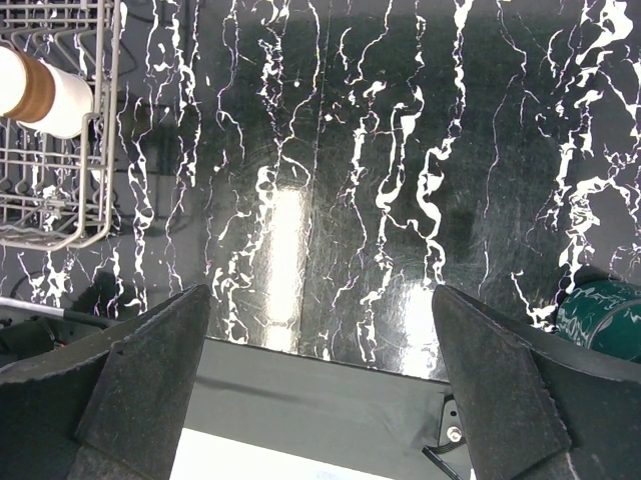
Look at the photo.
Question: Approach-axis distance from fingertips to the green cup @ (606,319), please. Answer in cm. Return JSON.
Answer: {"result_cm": 5.9}

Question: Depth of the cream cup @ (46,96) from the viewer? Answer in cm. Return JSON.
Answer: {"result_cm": 39.8}

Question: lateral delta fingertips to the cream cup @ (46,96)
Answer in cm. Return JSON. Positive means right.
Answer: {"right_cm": -28.3}

